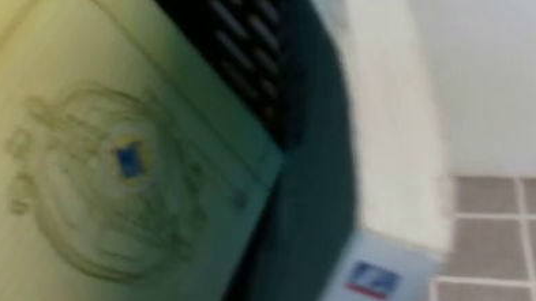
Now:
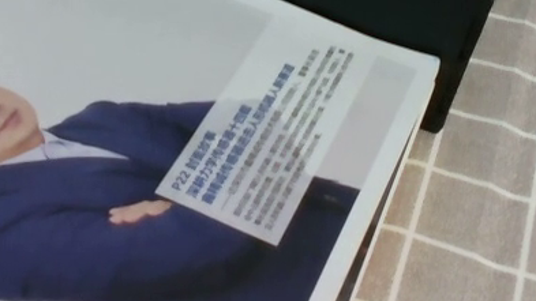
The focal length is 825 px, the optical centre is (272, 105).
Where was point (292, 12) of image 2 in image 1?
out of view
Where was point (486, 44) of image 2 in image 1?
out of view
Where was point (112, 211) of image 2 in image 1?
out of view
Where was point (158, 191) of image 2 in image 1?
out of view
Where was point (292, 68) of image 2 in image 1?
out of view
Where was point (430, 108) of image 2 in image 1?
out of view
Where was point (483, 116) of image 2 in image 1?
out of view
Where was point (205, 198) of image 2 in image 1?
out of view
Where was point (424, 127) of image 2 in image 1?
out of view
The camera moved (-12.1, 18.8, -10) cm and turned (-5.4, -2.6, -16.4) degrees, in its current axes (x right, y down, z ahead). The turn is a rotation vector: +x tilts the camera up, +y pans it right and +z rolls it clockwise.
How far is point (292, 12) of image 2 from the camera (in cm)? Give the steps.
Match in image 1: out of view, so can't triangulate
Estimated depth ≈ 37.9 cm
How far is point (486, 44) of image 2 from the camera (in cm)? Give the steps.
Match in image 1: out of view, so can't triangulate
Estimated depth ≈ 44.3 cm
